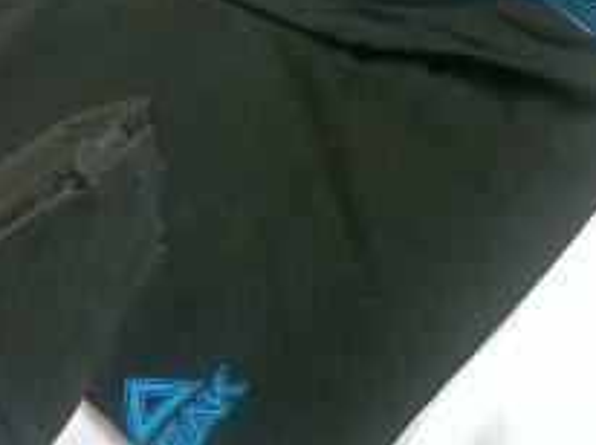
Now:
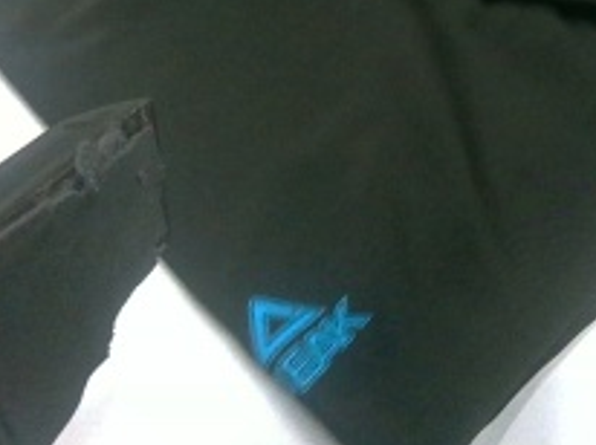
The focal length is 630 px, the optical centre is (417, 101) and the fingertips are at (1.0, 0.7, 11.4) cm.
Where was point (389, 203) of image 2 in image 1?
[266, 268]
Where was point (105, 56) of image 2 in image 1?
out of view
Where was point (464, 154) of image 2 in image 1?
[340, 211]
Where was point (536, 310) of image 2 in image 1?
[412, 356]
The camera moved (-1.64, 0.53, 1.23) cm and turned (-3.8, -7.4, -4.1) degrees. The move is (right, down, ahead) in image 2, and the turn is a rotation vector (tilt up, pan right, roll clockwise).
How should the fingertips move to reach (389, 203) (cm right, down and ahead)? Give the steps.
Same point in image 1: (266, 268)
Lens distortion: small
With the camera's turn undone = (266, 268) rotated by (3.8, 7.4, 4.1) degrees = (342, 213)
Disparity in x = 342 - 389 = -47 px
Pixels from centre = 342 - 417 = -75 px
Depth = (focal length × move right - pixels from centre × move ahead) / disparity = (630 × (-1.64) - (-75) × 1.23) / (-47) = (-1033.2 - (-92.25)) / (-47) = -940.95 / (-47) = 20.0 cm
Right of the camera = (x - centre x) × depth / focal length = (389 - 417) × 20.0 / 630 = -0.9 cm
Down from the camera = (y - centre y) × depth / focal length = (203 - 101) × 20.0 / 630 = 3.2 cm
Offset = (right, down, depth) - fingertips = (-0.9, 3.2, 20.0) - (1.0, 0.7, 11.4) = (-1.9, 2.5, 8.6) cm
Between the fingers? no
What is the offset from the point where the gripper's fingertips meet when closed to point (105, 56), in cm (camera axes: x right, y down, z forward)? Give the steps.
Same point in image 1: out of view, so can't triangulate
Depth by eye ≈ 24.0 cm
Right of the camera = (x - centre x) × depth / focal length = (105 - 417) × 24.0 / 630 = -11.9 cm
Down from the camera = (y - centre y) × depth / focal length = (56 - 101) × 24.0 / 630 = -1.7 cm
Offset = (right, down, depth) - fingertips = (-11.9, -1.7, 24.0) - (1.0, 0.7, 11.4) = (-12.9, -2.4, 12.6) cm
Between the fingers? no
